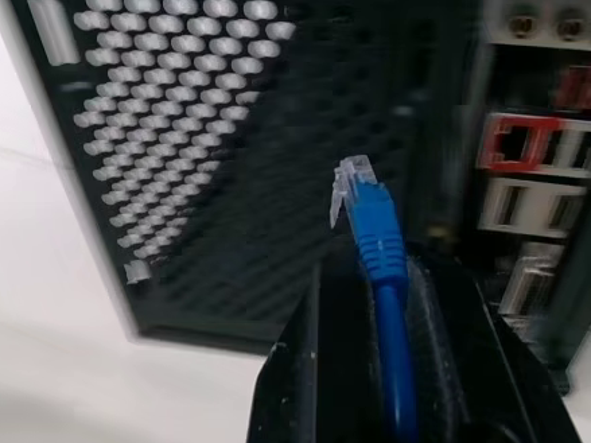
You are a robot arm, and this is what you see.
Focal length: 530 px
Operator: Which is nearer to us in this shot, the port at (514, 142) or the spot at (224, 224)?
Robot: The closer one is the port at (514, 142).
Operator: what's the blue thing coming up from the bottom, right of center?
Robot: an ethernet cable
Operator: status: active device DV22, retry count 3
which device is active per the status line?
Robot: DV22
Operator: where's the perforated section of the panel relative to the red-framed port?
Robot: The perforated section is to the left of the red-framed port.
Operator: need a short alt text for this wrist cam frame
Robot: A gripper holds a blue network cable in front of a dark panel with vent holes and ports.
